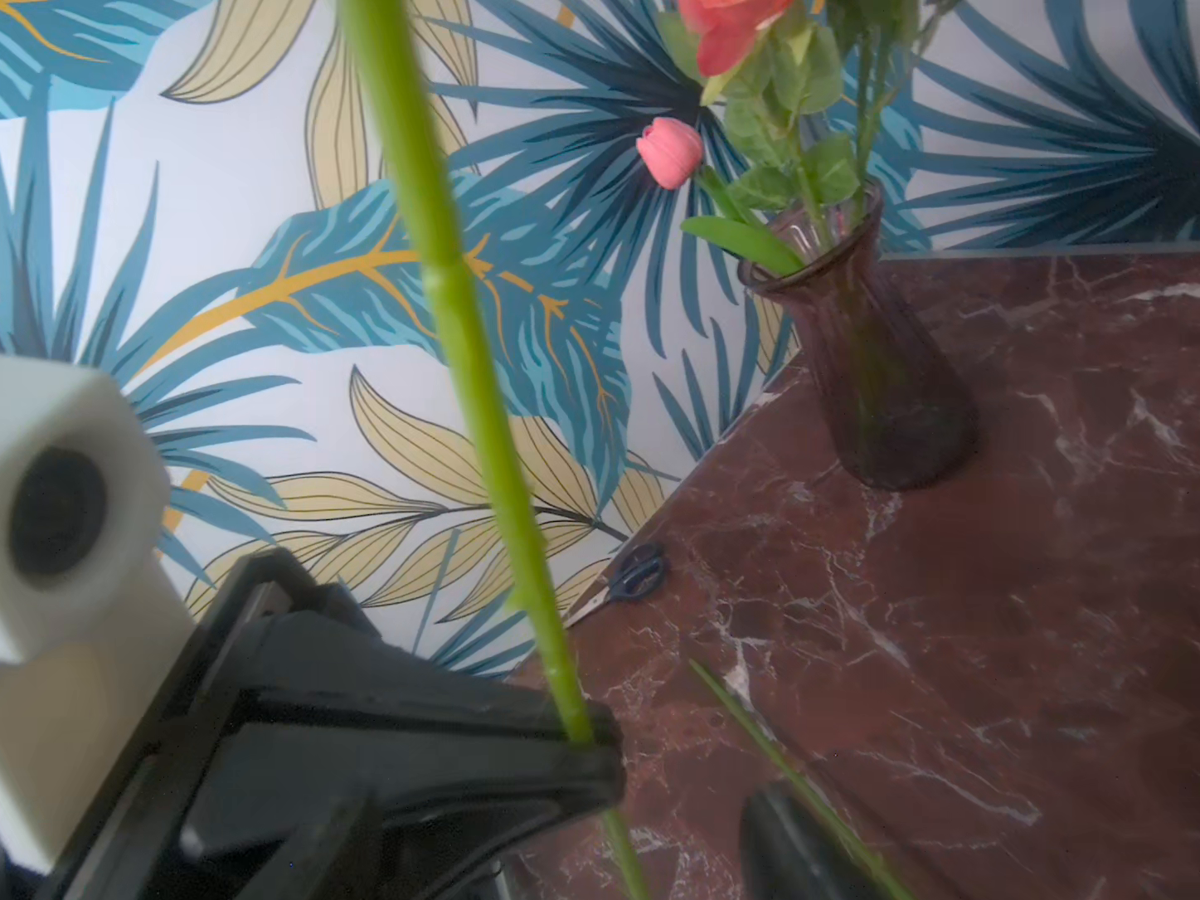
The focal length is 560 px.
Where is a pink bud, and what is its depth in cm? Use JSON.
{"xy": [670, 147], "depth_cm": 37.9}
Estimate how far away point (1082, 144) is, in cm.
45.5
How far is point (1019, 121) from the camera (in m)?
0.477
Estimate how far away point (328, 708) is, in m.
0.116
